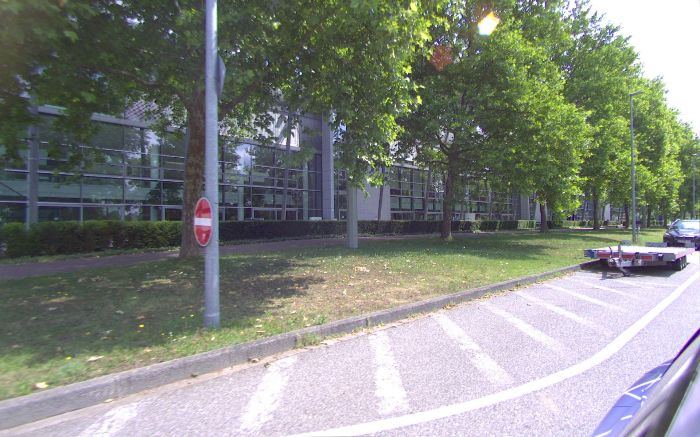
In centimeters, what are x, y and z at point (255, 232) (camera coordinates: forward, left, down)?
(2077, 515, 103)

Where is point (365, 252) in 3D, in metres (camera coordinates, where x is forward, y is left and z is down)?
(13.24, -0.75, 1.34)

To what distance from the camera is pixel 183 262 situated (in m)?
10.3

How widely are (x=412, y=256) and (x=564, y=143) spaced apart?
715cm

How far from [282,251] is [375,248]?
3.95 m

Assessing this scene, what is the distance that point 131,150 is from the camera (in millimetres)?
34454

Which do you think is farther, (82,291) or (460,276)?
(460,276)

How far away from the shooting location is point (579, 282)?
339 inches

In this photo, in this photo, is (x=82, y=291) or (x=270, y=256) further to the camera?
(x=270, y=256)

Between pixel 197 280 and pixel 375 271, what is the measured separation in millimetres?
4301

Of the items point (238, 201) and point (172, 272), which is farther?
point (238, 201)

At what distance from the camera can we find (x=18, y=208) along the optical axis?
23446 mm

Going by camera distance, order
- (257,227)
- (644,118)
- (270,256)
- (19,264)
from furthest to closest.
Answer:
(644,118) → (257,227) → (19,264) → (270,256)

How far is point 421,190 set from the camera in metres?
51.2

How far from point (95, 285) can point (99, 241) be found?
1030 centimetres

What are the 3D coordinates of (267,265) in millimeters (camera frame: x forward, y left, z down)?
(10368, 2228, 1408)

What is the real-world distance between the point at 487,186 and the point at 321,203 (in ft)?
87.6

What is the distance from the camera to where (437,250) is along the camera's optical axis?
13.7 m

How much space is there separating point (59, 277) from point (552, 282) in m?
11.9

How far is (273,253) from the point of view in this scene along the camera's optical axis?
14.2 m

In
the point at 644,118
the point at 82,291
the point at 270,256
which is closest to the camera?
the point at 82,291

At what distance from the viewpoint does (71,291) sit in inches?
280

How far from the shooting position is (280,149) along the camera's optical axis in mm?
36450
